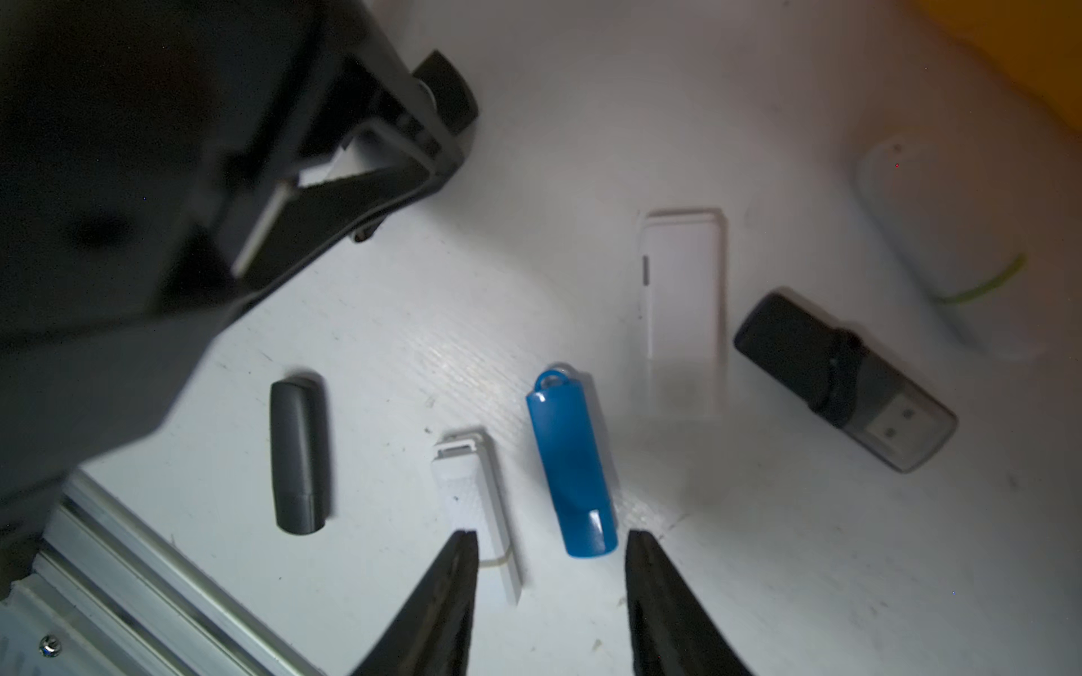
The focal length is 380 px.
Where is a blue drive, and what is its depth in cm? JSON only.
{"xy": [561, 426], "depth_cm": 11.1}
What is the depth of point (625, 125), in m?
0.102
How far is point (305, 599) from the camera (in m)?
0.147
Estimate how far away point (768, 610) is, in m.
0.116
